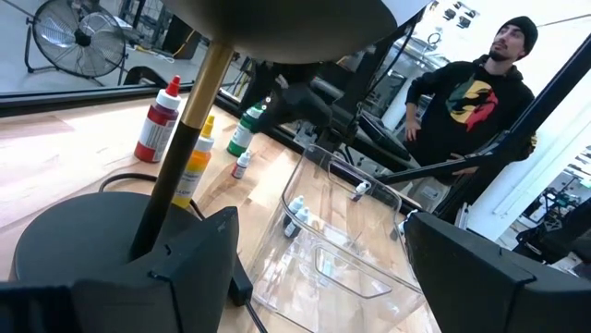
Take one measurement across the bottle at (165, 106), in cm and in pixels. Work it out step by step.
Actual size ≈ 12.7 cm
Opposite edges: (144, 161), (177, 76)
Size in pixels = √((177 - 144)² + (161 - 76)²) = 91 px
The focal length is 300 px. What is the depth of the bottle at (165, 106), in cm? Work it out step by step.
Distance = focal length · actual size / size in pixels = 300 · 12.7 / 91 = 41.9 cm
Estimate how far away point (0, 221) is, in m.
0.241
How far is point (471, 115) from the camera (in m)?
1.602
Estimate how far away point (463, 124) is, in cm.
162.1
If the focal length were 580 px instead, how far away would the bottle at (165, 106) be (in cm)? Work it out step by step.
Distance = focal length · actual size / size in pixels = 580 · 12.7 / 91 = 80.9 cm
